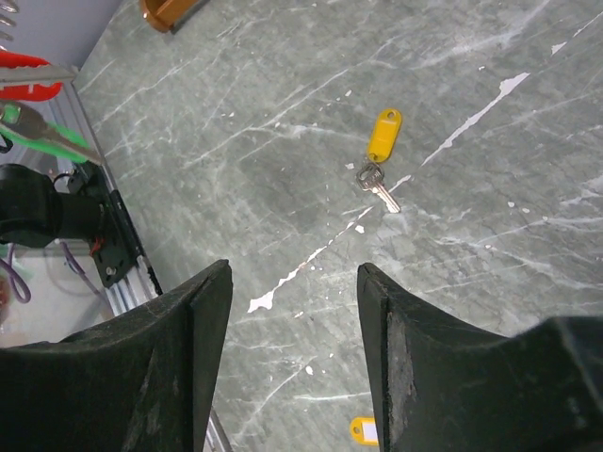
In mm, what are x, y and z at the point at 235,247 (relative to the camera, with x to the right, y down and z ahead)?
(-80, 26, 407)

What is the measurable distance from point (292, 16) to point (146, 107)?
0.799 ft

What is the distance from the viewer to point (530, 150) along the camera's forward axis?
0.271 meters

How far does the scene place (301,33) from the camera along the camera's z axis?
38.2cm

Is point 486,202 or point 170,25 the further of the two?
point 170,25

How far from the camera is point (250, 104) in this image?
41.0 centimetres

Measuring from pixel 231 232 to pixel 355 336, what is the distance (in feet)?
0.581

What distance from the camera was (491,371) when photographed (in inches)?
1.93

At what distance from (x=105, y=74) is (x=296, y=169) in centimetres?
39.7

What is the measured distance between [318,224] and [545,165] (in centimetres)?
19.0

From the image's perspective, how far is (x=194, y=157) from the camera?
0.450 metres

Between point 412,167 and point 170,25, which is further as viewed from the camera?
point 170,25

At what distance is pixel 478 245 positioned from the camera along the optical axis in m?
0.284

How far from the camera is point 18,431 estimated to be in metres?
0.044

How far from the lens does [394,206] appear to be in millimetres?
320

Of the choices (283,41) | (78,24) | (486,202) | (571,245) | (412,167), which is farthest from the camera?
(78,24)

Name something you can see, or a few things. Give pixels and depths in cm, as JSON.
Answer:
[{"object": "yellow-tagged key", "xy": [382, 141], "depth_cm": 32.6}]

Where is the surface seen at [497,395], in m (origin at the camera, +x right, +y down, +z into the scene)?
(0.025, 0.023, 0.049)
